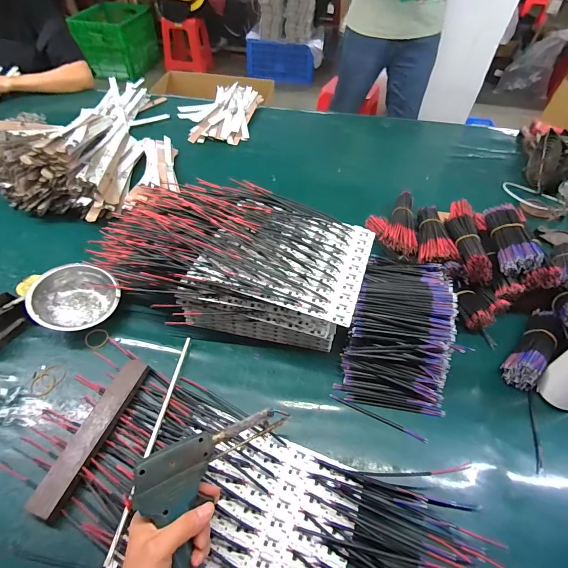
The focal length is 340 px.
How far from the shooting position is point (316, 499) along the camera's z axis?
0.42 meters

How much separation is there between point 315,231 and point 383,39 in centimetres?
116.9

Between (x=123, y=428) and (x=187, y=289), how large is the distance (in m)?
0.21

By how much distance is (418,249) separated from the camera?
64.1 centimetres

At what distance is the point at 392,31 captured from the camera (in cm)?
126.6

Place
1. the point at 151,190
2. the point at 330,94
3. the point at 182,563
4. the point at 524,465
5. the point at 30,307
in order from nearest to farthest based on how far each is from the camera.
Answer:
the point at 182,563 < the point at 524,465 < the point at 30,307 < the point at 151,190 < the point at 330,94

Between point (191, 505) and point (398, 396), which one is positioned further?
point (398, 396)

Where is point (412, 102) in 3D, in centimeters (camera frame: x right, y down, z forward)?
(56.7, -80.3, 150.4)

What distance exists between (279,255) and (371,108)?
1584mm

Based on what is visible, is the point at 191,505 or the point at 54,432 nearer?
the point at 191,505

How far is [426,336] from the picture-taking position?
19.69 inches

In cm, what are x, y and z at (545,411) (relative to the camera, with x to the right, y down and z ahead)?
(38.9, 19.0, 50.6)

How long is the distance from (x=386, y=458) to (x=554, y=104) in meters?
2.40

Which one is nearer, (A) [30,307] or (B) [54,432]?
(B) [54,432]

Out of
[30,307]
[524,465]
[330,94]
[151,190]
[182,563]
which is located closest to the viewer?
[182,563]

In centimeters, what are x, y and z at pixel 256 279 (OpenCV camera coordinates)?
(-4.0, -0.7, 49.2)

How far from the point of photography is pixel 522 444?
18.45 inches

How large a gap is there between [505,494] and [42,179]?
0.90 metres

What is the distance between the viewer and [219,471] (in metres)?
0.43

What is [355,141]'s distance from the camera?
1.04 m

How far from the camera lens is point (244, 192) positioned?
60.6 centimetres

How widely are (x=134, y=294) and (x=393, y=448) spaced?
1.534ft

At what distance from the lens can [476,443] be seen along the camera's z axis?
468 mm
